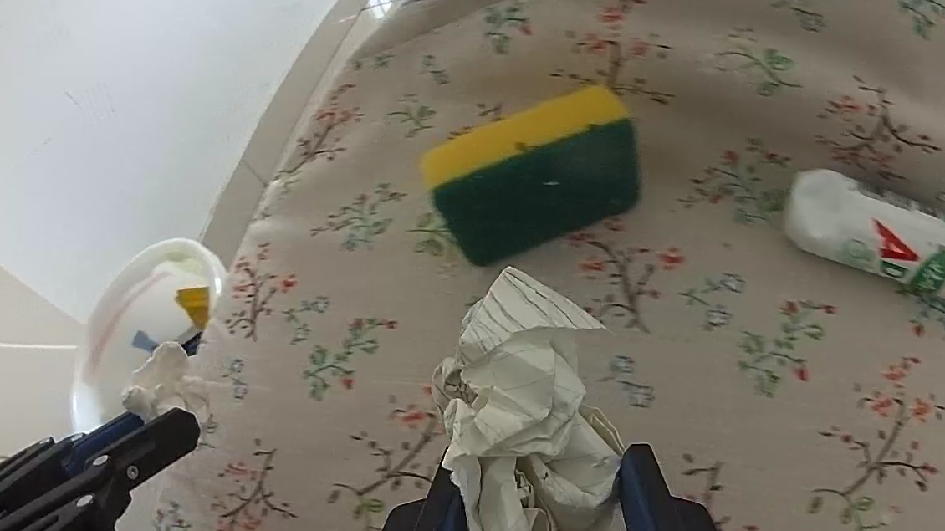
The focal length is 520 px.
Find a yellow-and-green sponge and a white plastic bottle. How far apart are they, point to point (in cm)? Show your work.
Yellow-and-green sponge: pixel (544, 173), depth ≈ 19.7 cm
White plastic bottle: pixel (836, 219), depth ≈ 19.1 cm
Offset in the image plane ≈ 12.4 cm
Depth offset = 19.7 - 19.1 = 0.6 cm
Total distance = √(offset in the image plane² + depth offset²) = √(12.4² + 0.6²) = 12.4 cm
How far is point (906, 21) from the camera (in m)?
0.147
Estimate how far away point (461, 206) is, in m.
0.200
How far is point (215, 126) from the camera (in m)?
0.664
